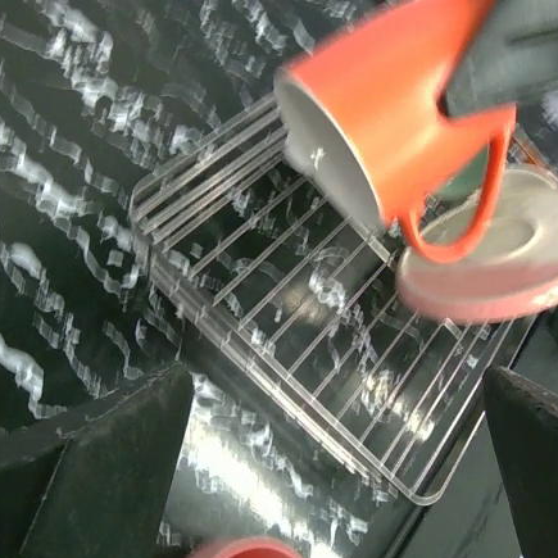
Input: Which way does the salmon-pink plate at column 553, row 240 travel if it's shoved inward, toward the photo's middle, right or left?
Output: left
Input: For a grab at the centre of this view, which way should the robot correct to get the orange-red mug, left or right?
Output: right
